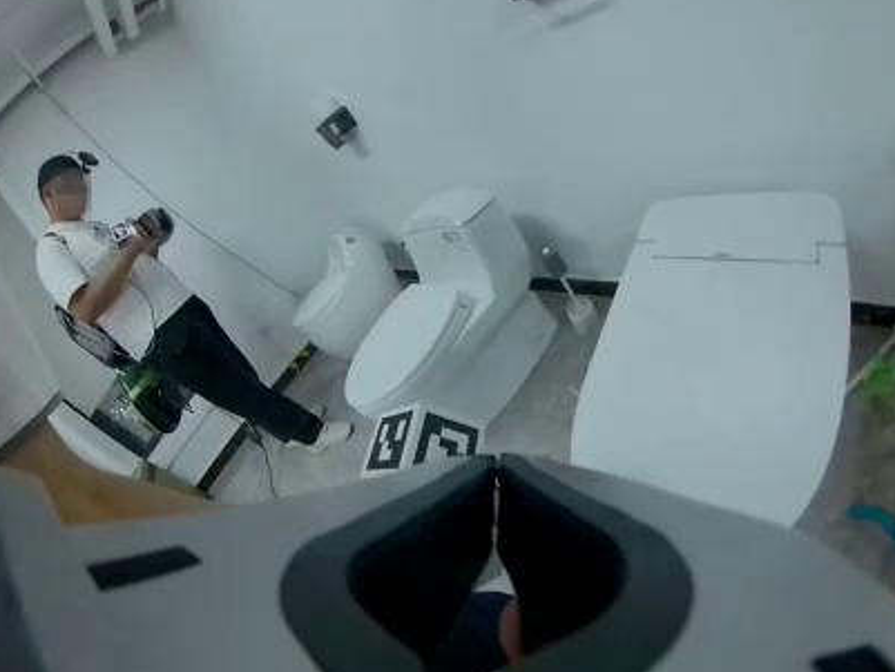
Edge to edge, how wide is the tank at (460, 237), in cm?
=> 28.2
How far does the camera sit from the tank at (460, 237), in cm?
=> 97.2
